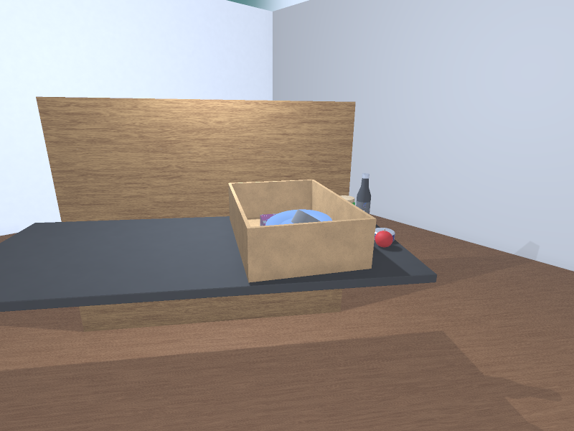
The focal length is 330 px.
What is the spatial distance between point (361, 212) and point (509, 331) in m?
1.526

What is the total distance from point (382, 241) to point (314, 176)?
2.321 feet

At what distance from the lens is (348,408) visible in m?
1.445

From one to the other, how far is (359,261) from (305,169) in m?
0.852

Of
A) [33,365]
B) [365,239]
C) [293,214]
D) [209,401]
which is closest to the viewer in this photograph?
[365,239]

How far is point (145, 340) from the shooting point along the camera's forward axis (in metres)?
1.848

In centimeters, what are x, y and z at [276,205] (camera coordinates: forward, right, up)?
(156.5, -4.9, 4.9)

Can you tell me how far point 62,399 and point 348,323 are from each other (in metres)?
1.470

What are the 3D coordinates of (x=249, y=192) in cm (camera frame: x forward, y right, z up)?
(151.4, -17.0, 10.2)

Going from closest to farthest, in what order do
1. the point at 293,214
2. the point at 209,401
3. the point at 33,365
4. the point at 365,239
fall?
the point at 365,239, the point at 293,214, the point at 209,401, the point at 33,365

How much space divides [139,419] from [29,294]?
787mm

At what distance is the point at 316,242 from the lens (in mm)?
1005

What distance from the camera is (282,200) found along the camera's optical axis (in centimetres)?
156.4

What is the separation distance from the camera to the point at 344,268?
1058mm

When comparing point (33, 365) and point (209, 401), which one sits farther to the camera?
point (33, 365)

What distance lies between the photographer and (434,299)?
2.275m

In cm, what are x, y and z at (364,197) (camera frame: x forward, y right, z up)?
(140.9, 32.5, 7.7)

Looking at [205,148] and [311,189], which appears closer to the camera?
[311,189]

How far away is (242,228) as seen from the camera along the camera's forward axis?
40.96 inches

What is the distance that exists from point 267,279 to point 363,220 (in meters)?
0.341

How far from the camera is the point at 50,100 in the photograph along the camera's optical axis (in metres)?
1.535

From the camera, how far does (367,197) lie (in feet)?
4.629

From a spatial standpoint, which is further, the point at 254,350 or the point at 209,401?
the point at 254,350
